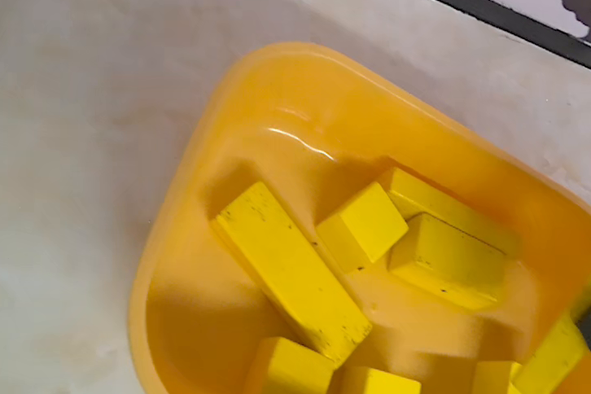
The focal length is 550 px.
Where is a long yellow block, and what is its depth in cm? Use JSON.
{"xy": [257, 227], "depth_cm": 26.1}
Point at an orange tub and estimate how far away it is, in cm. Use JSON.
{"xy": [306, 125], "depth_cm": 29.1}
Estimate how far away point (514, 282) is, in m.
0.35
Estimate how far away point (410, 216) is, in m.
0.30
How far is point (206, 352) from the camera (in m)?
0.25
